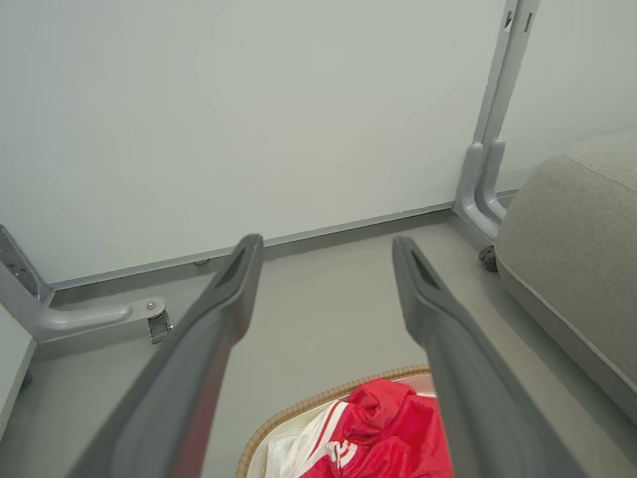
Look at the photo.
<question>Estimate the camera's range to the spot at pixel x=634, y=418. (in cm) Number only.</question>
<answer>43.9</answer>
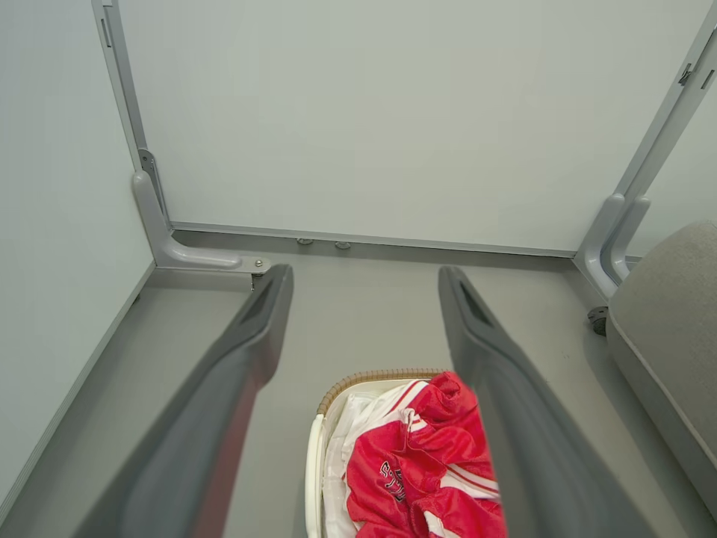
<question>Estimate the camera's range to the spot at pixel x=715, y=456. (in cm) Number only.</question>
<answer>44.9</answer>
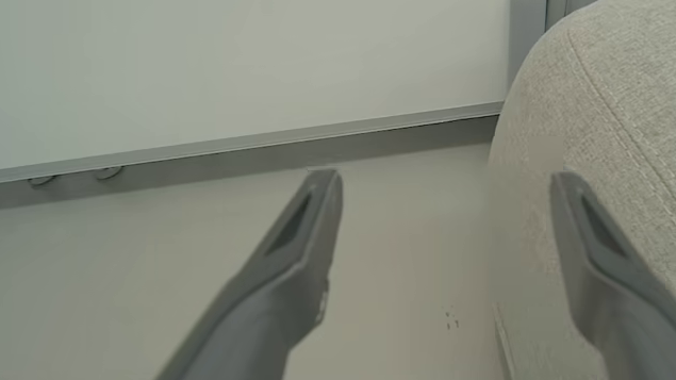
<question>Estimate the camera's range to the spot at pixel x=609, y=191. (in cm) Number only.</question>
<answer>20.6</answer>
